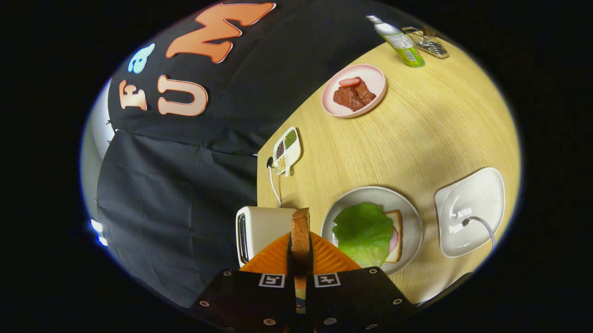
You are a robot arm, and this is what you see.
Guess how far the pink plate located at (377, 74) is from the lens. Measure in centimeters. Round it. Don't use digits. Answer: Twenty-six centimetres
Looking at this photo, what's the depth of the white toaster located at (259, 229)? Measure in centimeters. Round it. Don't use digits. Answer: Thirty centimetres
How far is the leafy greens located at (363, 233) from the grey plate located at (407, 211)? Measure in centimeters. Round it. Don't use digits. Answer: Nine centimetres
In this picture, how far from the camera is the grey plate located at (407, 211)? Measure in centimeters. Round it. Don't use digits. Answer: Nineteen centimetres
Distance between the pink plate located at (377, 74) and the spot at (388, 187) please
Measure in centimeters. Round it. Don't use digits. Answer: Thirty-one centimetres
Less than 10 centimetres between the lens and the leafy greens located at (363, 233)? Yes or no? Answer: No
